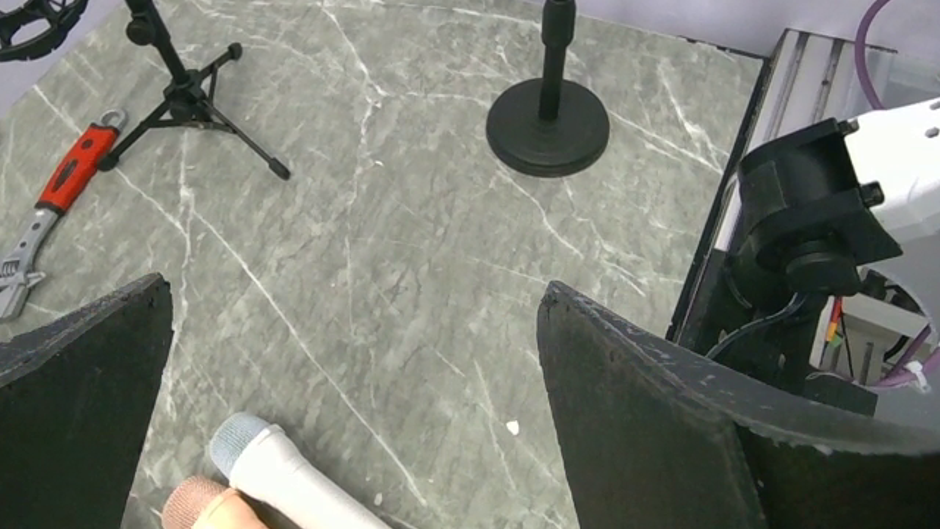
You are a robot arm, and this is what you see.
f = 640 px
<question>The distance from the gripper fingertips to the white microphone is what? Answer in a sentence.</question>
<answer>The white microphone sits 310mm from the gripper's fingertips.</answer>
